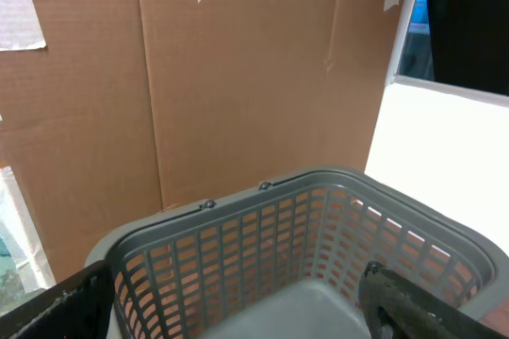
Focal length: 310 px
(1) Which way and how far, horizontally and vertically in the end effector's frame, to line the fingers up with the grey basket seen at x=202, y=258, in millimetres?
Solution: left 46 millimetres / down 229 millimetres
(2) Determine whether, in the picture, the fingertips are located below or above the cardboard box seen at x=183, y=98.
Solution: below
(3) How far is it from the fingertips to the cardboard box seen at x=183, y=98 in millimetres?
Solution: ~417 millimetres
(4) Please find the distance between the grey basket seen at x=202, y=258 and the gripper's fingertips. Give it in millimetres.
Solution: ~351 millimetres
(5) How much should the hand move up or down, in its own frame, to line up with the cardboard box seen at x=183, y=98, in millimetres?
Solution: down 38 millimetres
